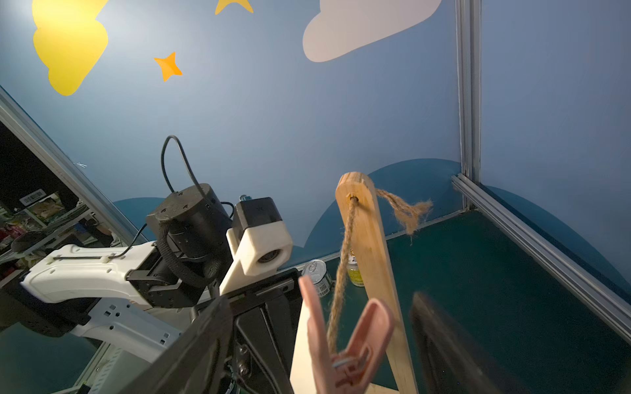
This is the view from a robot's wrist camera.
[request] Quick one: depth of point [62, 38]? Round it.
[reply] 46 cm
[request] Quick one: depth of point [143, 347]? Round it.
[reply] 40 cm
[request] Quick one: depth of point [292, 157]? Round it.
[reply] 61 cm
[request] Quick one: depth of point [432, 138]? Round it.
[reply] 61 cm
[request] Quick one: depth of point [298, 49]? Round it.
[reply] 50 cm
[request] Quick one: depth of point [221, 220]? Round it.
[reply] 22 cm
